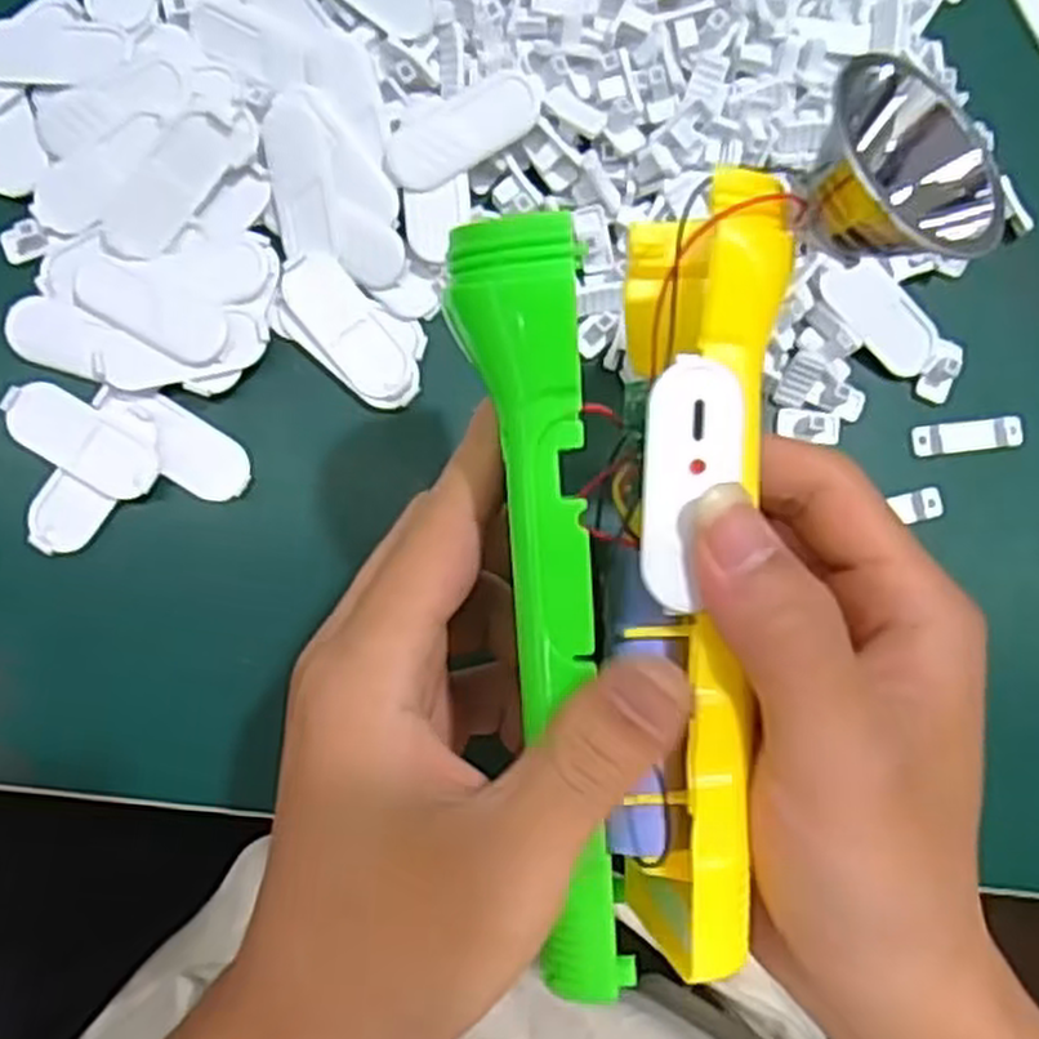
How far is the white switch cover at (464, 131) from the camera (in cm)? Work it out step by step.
Edges: (388, 171), (542, 84)
Physical size ≈ 5.3 cm
Apparent size = √((542 − 388)² + (171 − 84)²) = 177 px
Focal length ≈ 990 px
Distance = focal length × physical size / apparent size = 990 × 5.3 / 177 = 29.6 cm
